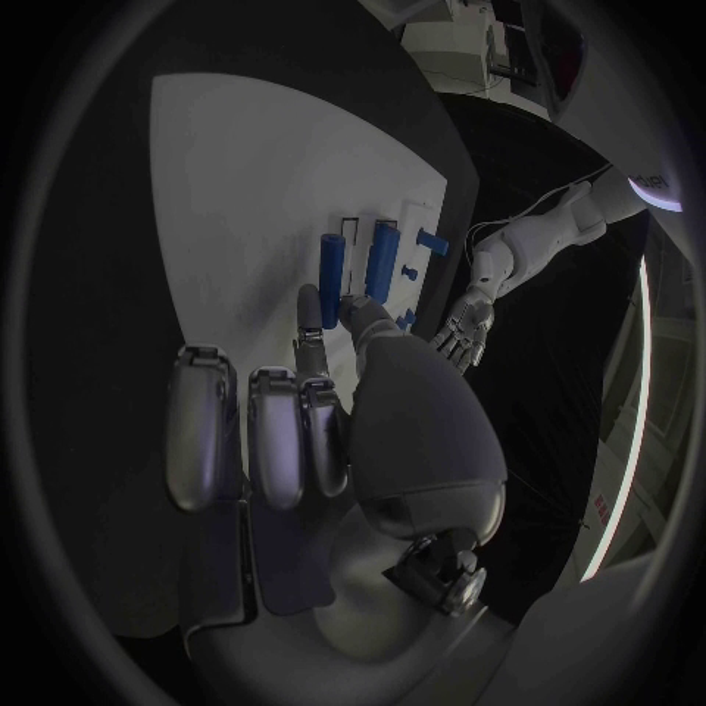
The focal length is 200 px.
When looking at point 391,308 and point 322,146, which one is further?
point 391,308

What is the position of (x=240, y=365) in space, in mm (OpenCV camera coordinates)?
(-79, 8, 132)

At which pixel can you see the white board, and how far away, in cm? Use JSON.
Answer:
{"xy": [236, 193], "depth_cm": 8.4}

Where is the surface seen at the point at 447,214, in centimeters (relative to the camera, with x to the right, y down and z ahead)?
(20.9, -23.3, 34.6)

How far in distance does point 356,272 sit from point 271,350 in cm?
9.2

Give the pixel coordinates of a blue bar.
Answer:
(330,281)

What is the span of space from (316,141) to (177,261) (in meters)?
0.105

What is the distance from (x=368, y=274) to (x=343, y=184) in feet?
0.226

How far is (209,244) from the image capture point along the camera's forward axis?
0.085m

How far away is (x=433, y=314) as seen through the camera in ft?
1.848

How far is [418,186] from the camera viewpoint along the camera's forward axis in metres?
0.214

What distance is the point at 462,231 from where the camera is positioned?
507 millimetres

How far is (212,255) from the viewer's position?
0.292ft

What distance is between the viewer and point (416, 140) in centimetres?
17.5

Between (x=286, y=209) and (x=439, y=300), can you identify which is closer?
(x=286, y=209)

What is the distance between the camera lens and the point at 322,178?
12.0 centimetres

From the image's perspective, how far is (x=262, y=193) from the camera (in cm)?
9.6

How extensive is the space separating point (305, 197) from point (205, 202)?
66mm

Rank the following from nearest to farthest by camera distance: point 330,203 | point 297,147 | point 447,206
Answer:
1. point 297,147
2. point 330,203
3. point 447,206
